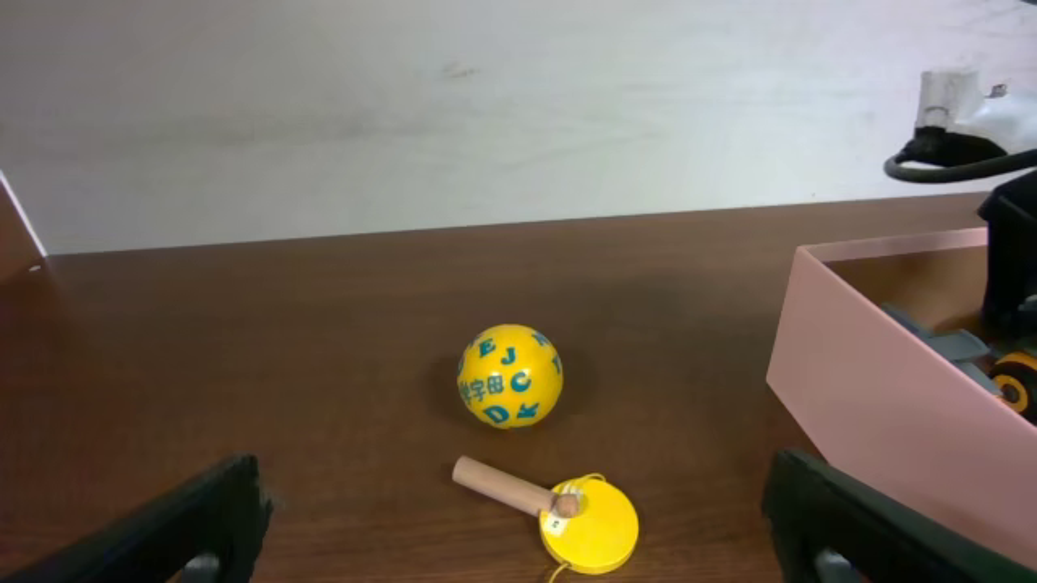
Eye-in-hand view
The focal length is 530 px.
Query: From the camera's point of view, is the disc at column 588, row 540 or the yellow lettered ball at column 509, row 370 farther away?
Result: Looks like the yellow lettered ball.
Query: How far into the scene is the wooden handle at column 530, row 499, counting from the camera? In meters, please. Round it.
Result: The depth is 0.27 meters.
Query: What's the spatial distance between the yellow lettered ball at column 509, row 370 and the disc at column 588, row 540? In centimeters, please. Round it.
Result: 10 centimeters
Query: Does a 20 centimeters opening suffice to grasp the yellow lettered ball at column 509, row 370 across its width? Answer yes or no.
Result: Yes.
